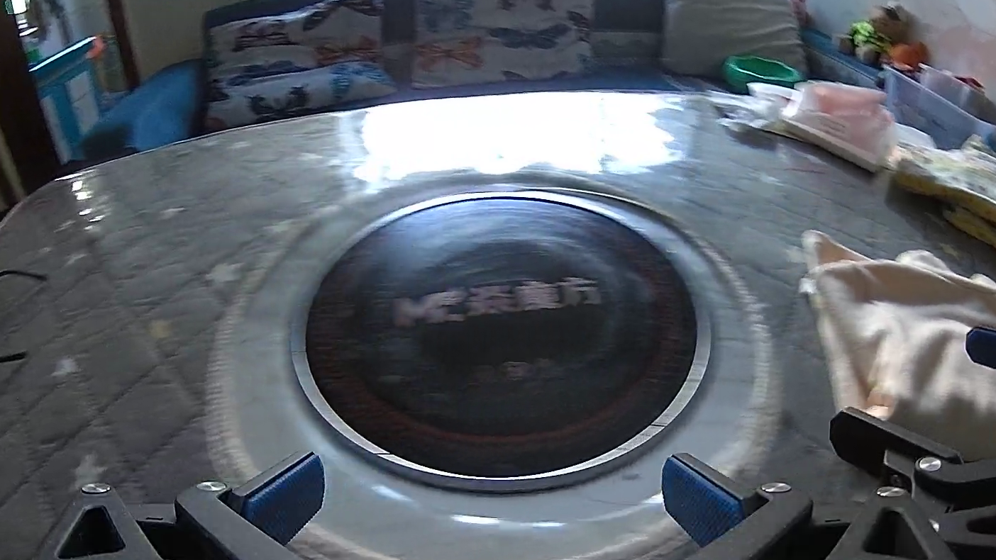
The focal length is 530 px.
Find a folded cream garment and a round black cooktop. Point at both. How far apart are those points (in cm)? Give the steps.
Folded cream garment: pixel (917, 342), depth ≈ 21.5 cm
Round black cooktop: pixel (499, 320), depth ≈ 29.0 cm
Gap in the image plane ≈ 22.3 cm
Depth gap = 29.0 - 21.5 = 7.5 cm
Total distance = √(gap in the image plane² + depth gap²) = √(22.3² + 7.5²) = 23.5 cm
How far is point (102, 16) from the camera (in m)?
2.438
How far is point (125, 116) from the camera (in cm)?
108.6
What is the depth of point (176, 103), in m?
1.275
